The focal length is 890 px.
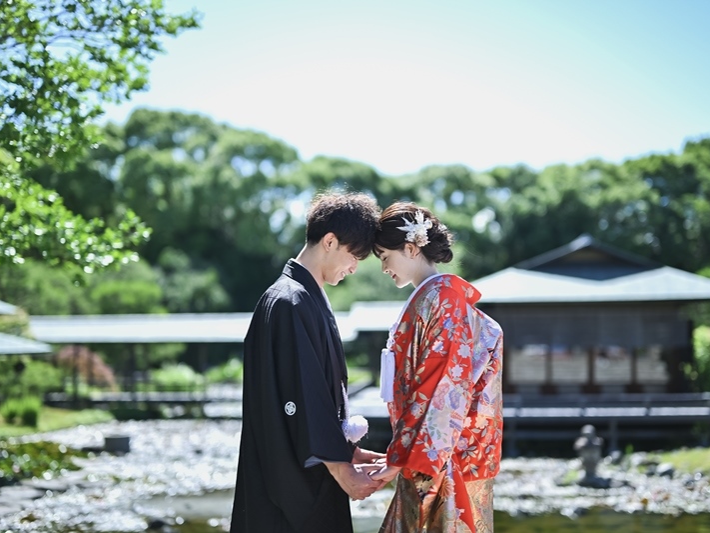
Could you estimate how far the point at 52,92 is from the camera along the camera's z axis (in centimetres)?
609

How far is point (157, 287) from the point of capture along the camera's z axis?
32.0 metres

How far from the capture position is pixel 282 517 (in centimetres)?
337

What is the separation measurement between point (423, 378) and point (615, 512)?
25.2 feet

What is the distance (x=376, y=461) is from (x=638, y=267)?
1563cm

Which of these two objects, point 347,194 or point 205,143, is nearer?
point 347,194

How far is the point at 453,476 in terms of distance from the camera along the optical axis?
11.1 ft

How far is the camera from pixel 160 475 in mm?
13198

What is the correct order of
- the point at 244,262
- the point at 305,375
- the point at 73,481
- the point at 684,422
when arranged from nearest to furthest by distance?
1. the point at 305,375
2. the point at 73,481
3. the point at 684,422
4. the point at 244,262

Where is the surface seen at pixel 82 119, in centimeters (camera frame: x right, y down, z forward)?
(-190, -103, 626)

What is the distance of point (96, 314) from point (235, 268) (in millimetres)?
9719

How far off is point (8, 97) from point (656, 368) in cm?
1347

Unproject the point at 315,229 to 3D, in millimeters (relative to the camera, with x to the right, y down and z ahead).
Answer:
(-158, -146, 3524)

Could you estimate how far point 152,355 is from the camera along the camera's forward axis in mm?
30914

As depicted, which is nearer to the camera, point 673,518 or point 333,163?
point 673,518

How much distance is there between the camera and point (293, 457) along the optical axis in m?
3.35

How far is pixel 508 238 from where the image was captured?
37.2 meters

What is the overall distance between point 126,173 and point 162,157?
6.32 feet

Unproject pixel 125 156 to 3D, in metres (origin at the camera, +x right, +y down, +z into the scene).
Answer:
(-10.24, -4.90, 39.90)

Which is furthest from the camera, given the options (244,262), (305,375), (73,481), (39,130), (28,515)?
(244,262)

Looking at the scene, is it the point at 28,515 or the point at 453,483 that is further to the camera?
the point at 28,515

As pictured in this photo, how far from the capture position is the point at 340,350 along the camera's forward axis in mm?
3614

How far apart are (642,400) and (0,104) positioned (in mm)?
12702
